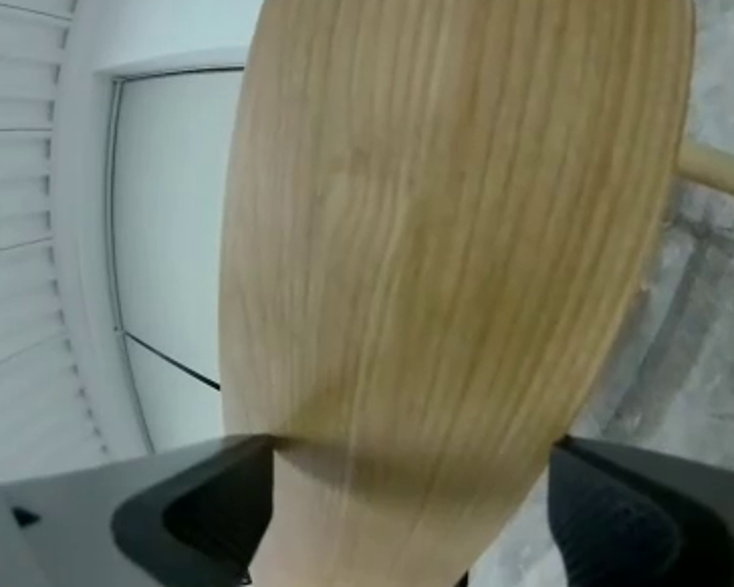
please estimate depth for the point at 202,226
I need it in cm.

151.9 centimetres

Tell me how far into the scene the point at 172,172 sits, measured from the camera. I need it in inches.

59.0 inches

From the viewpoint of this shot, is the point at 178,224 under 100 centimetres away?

no

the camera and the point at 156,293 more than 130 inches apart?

no

